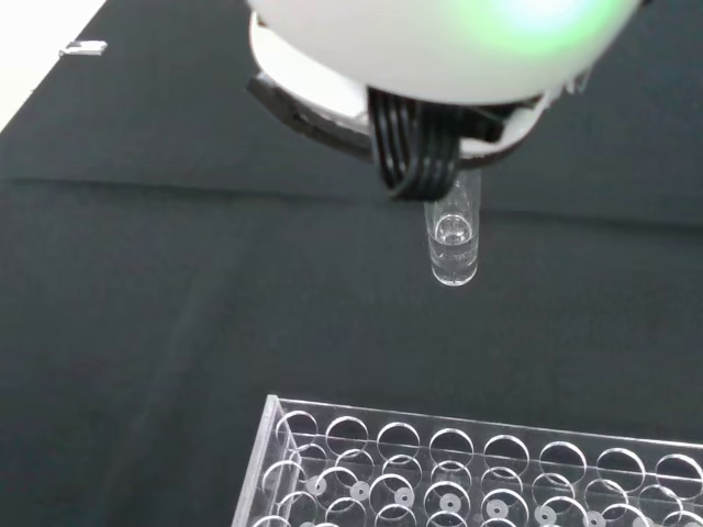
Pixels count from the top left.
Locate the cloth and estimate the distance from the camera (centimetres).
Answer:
(165,296), 46.3 centimetres
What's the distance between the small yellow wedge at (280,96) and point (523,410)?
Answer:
I can't see the small yellow wedge here.
